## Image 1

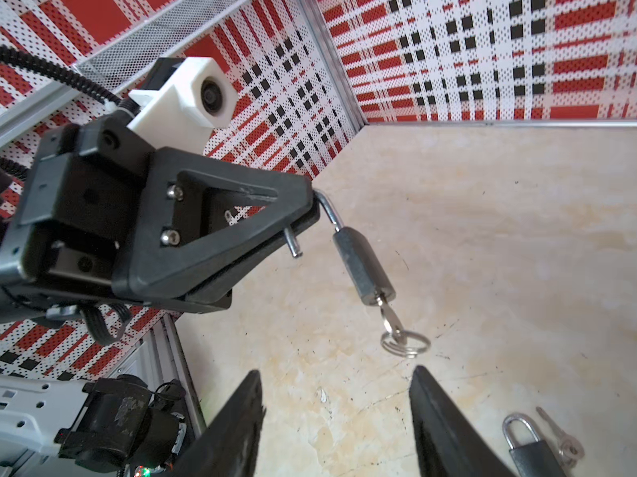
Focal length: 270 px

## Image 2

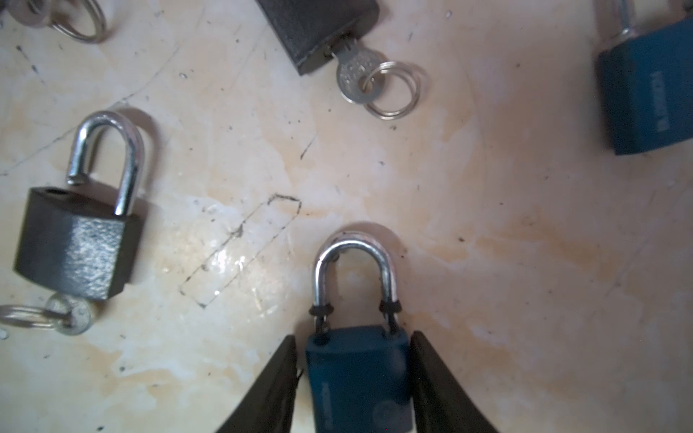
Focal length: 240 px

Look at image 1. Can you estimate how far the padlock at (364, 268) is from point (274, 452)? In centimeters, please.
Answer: distance from point (274, 452) to the padlock at (364, 268) is roughly 35.3 cm
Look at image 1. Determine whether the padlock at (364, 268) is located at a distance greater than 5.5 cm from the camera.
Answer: Yes.
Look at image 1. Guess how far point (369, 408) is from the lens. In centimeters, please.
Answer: The distance from the camera to point (369, 408) is 32.1 cm.
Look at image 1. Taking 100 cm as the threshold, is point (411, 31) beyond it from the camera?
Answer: No.
